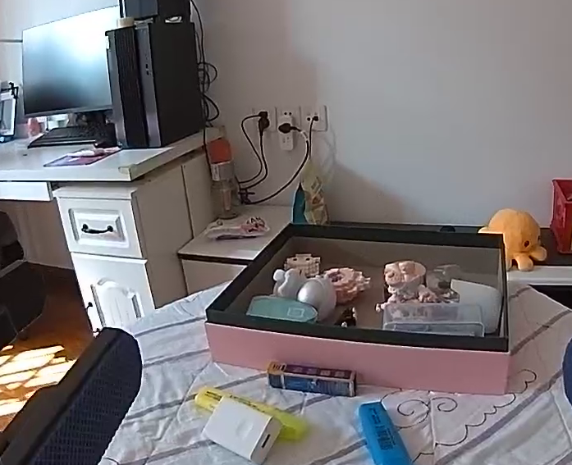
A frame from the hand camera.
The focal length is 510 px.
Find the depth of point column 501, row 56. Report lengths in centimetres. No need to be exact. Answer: 136
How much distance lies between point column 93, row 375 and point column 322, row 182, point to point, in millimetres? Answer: 1618
